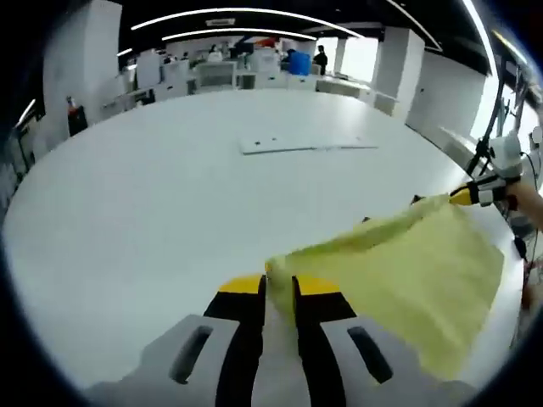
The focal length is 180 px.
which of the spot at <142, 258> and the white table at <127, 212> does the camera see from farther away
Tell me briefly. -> The white table at <127, 212> is further.
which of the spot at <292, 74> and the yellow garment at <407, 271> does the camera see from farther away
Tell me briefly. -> The spot at <292, 74> is further.
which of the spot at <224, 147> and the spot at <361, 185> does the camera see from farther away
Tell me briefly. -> The spot at <224, 147> is further.
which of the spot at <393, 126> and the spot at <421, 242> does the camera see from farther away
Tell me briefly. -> The spot at <393, 126> is further.
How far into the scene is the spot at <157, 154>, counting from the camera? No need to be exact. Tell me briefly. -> 25 cm or so.
